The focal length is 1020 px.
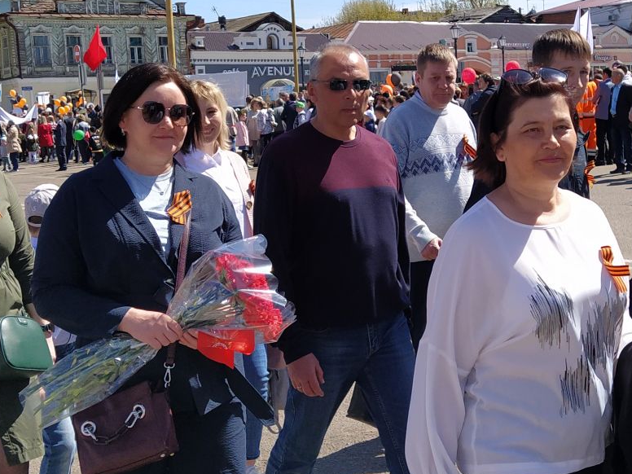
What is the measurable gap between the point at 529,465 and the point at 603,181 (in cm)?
1706

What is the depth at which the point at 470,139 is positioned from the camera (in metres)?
5.14

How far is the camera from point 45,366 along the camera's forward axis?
386 cm

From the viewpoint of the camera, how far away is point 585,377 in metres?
2.52

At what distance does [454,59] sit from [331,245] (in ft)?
6.68

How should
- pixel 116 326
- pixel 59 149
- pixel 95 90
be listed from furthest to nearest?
pixel 95 90 > pixel 59 149 > pixel 116 326

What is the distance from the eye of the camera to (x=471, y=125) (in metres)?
5.49

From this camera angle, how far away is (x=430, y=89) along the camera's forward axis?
505cm

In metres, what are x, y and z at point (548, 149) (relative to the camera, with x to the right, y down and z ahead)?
(0.59, -0.22, 2.55)

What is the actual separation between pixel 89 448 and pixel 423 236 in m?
1.93

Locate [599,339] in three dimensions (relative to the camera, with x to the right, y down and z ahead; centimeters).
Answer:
(72, 26, 256)

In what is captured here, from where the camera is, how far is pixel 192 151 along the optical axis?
11.8 ft

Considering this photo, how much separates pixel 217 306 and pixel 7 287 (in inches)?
55.0

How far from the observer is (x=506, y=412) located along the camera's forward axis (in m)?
2.52

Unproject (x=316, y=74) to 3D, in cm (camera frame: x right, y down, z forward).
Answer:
(1, -65, 408)

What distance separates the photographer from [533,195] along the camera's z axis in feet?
8.57

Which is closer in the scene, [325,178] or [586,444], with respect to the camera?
[586,444]

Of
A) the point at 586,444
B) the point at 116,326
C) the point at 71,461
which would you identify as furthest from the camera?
the point at 71,461

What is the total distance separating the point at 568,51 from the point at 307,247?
66.0 inches

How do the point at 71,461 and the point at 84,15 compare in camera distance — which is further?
the point at 84,15

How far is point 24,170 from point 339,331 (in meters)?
36.0

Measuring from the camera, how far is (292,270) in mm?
3816
